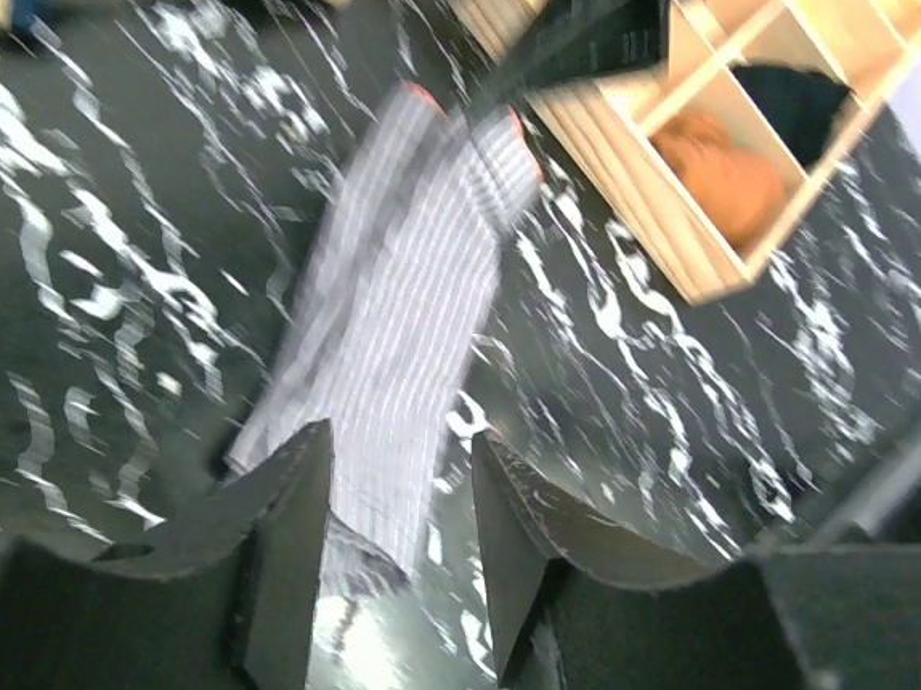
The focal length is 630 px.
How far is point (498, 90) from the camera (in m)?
0.245
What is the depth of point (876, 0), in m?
0.523
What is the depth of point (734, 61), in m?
0.451
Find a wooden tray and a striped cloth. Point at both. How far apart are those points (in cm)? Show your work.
Wooden tray: at (827, 20), depth ≈ 53.7 cm
Striped cloth: at (401, 276), depth ≈ 32.2 cm
Offset across the image ≈ 44.5 cm
Depth offset = 53.7 − 32.2 = 21.5 cm
Distance = √(offset across the image² + depth offset²) = √(44.5² + 21.5²) = 49.4 cm
